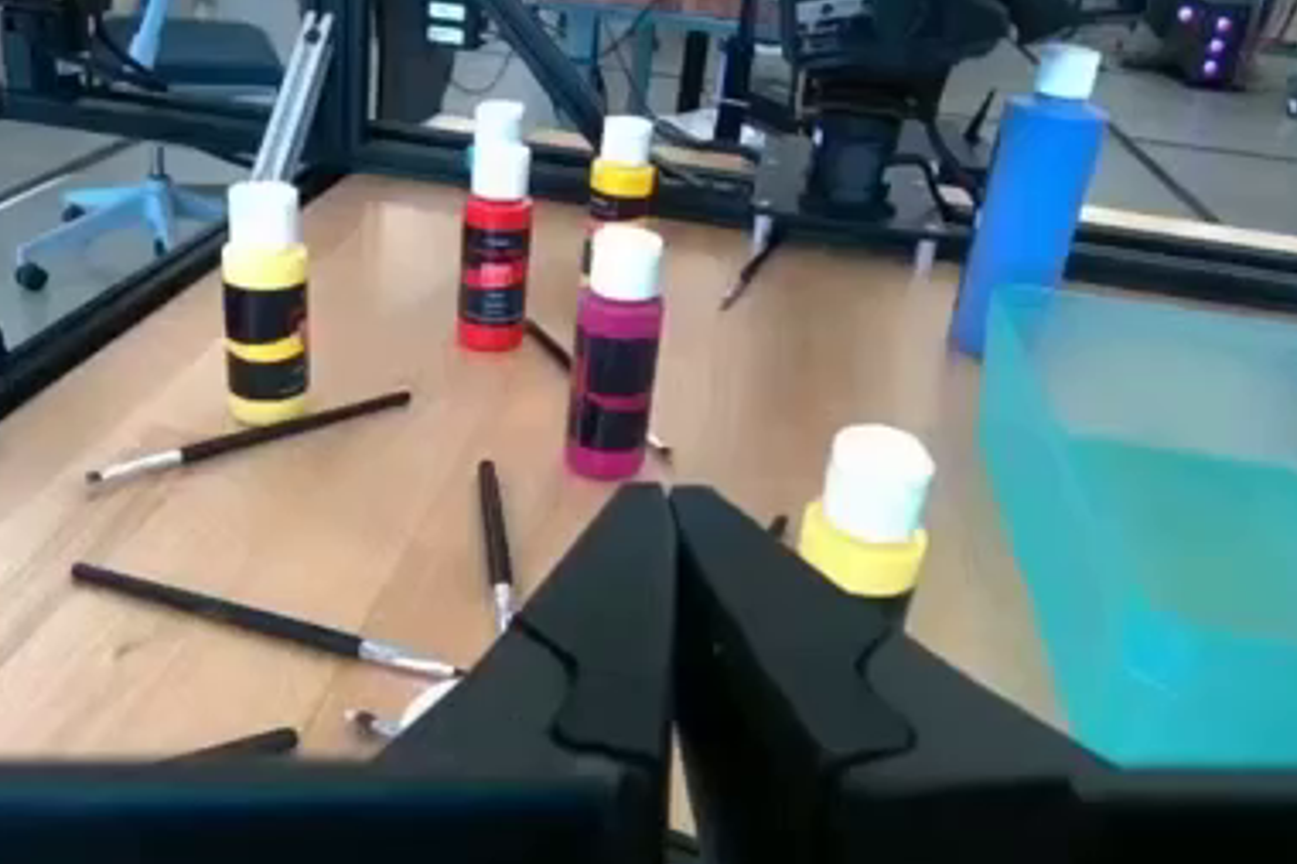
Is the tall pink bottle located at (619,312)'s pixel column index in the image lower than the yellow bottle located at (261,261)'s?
no
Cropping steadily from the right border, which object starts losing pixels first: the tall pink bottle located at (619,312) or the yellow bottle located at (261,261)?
the tall pink bottle
